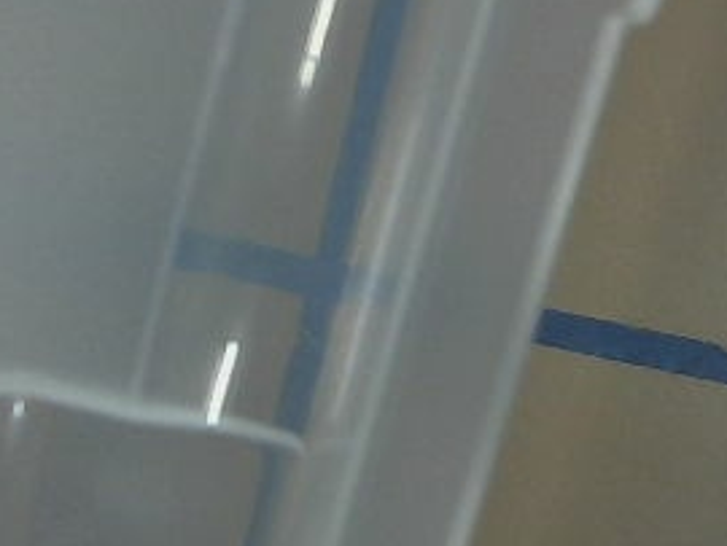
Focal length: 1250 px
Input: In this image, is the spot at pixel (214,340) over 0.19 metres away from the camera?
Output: yes
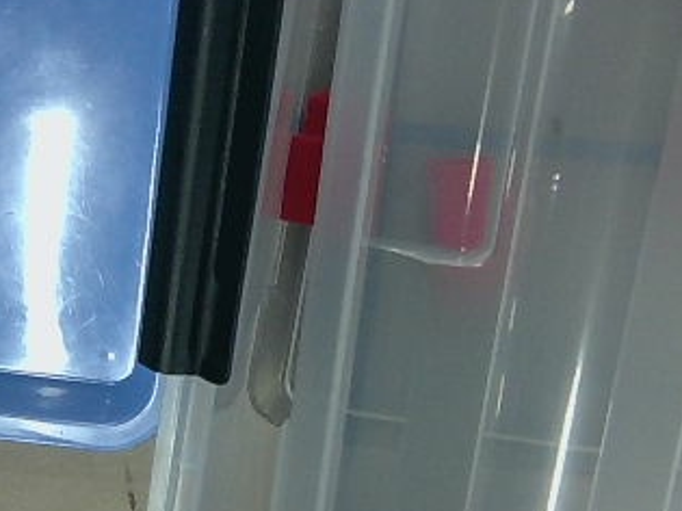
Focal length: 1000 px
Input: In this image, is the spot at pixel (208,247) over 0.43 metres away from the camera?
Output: no
